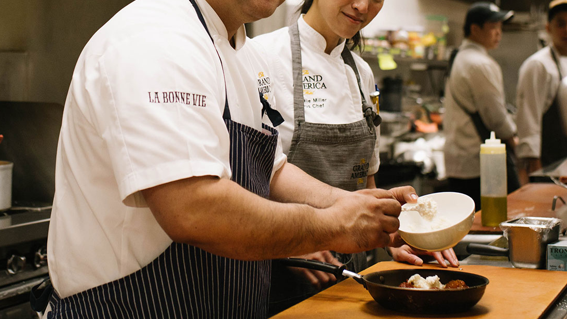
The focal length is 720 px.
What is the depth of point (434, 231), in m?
1.710
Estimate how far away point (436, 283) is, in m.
1.492
